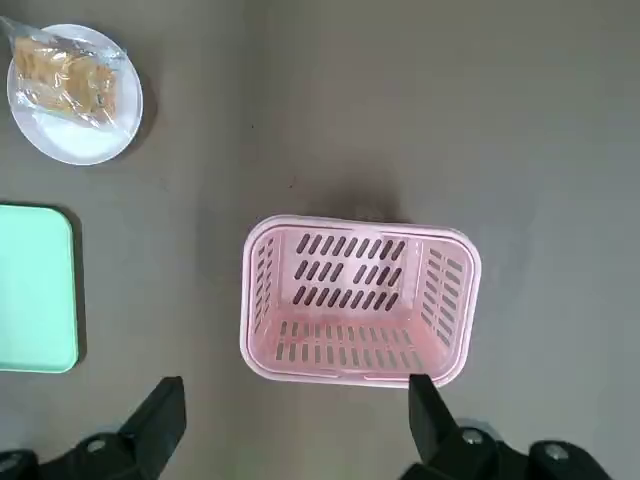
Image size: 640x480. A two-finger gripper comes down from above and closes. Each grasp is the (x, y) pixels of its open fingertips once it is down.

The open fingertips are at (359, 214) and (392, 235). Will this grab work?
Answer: No

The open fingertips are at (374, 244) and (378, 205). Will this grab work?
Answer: Yes

